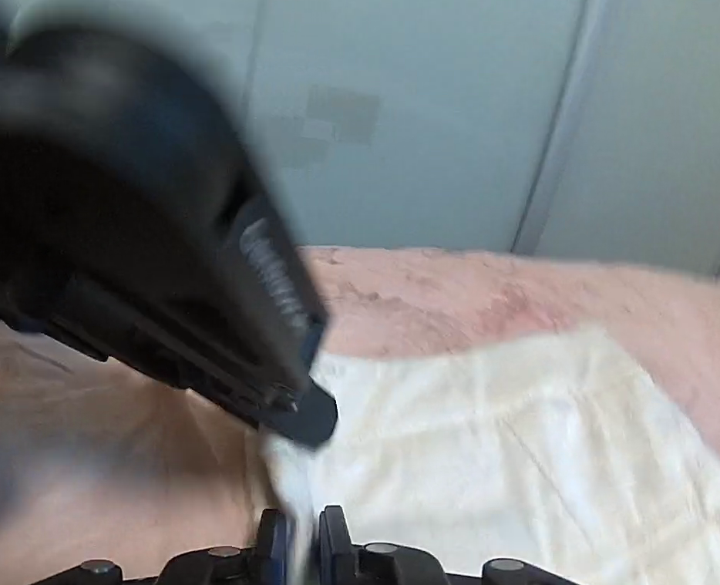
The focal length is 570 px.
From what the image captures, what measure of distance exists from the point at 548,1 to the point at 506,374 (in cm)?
68.7

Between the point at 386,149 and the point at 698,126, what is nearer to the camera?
the point at 386,149

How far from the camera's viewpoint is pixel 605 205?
3.310 feet

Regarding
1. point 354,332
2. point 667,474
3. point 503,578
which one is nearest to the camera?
point 503,578

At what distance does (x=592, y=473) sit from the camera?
23.8 cm

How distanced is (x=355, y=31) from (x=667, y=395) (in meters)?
0.54

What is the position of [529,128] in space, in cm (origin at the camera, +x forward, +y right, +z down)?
(83.8, 26.0, -25.8)

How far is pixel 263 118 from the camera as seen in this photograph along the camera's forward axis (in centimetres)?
66.8

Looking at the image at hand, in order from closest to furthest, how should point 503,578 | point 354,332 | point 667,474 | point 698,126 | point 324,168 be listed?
point 503,578 < point 667,474 < point 354,332 < point 324,168 < point 698,126

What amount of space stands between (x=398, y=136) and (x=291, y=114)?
6.11 inches

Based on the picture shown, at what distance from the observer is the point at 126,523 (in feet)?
0.56

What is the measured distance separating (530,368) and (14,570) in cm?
25.0

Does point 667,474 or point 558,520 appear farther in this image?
point 667,474

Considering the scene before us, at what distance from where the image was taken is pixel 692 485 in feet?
0.80

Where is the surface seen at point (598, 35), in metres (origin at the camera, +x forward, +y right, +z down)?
(0.801, 0.381, -0.422)

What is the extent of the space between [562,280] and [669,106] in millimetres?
757

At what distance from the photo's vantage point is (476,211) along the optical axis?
88.2 cm

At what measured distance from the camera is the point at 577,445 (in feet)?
0.82

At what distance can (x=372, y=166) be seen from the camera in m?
0.76

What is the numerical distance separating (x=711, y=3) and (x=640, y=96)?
0.29 m

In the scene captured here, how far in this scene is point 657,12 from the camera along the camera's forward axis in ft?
2.70

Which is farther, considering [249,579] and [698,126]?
[698,126]

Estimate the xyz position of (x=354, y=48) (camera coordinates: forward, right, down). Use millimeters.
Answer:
(667, -3, -304)
